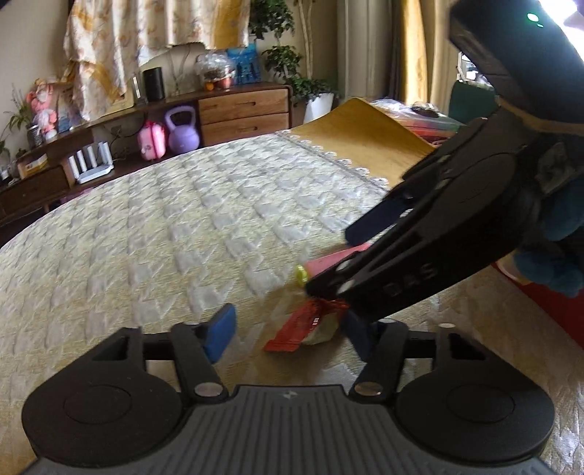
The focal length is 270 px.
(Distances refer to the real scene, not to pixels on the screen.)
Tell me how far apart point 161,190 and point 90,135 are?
144.3 centimetres

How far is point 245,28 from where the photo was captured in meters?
1.178

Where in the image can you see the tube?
[330,262]

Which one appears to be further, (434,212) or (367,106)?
(367,106)

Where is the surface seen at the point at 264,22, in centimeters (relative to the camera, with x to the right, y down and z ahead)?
(-14.1, -126.1, 117.9)

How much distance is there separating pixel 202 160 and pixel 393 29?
1564mm

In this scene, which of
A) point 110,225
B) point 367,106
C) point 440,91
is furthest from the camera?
point 440,91

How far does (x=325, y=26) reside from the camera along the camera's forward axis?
4.321ft

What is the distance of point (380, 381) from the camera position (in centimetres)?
6.2

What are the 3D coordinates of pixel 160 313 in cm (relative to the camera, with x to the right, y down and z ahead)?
(-8.8, 4.8, 16.8)

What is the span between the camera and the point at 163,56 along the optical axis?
4.077 feet

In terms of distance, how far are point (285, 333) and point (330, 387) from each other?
8.5cm

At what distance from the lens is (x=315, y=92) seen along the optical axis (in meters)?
1.420

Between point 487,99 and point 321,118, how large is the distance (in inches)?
14.06

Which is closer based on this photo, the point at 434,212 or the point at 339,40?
the point at 434,212

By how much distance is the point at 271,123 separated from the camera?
1.443 metres

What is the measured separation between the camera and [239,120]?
1373mm

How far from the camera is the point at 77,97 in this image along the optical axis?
105.5 cm
